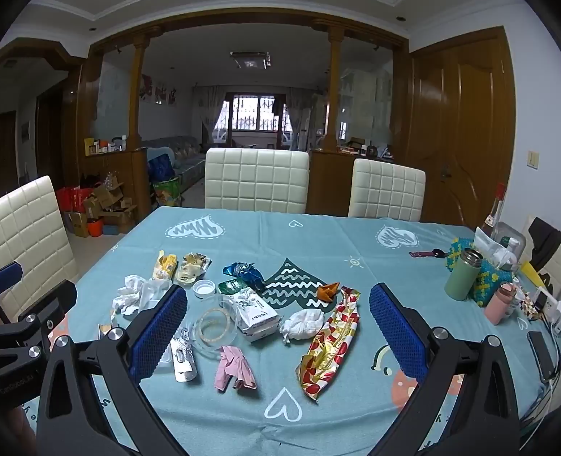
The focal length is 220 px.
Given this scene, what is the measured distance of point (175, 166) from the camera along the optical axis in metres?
2.933

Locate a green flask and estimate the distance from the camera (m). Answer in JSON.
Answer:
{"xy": [460, 273], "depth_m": 0.361}

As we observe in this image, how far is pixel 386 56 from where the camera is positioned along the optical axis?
1.863 metres

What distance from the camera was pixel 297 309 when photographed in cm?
35.9

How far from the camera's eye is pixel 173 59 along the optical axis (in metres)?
2.826

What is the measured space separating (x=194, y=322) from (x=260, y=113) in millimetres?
5546

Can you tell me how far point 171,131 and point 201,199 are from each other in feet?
7.772

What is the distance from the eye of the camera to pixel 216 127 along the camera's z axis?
504.3 centimetres

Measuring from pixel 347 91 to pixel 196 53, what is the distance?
105.57 inches

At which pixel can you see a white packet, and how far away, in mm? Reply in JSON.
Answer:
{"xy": [259, 314], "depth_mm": 292}

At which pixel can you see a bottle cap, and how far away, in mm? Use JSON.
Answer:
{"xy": [204, 288], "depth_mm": 379}

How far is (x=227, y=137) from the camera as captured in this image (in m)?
5.106

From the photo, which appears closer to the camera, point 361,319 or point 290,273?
point 361,319

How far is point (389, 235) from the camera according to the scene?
0.652 meters

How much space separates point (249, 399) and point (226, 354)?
0.209 feet

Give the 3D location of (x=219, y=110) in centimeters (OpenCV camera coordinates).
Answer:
(-154.6, -298.1, 496.9)

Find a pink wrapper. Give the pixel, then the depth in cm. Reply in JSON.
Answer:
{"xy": [235, 367], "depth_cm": 21.1}

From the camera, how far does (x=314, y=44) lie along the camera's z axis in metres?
2.535

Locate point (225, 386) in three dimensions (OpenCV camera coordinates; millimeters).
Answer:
(-67, 195, 217)

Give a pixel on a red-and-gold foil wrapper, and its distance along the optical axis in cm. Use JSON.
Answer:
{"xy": [330, 345], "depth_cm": 27.8}

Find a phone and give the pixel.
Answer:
[540, 352]

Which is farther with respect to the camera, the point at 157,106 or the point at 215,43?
the point at 157,106

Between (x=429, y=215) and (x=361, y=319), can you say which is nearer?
(x=361, y=319)
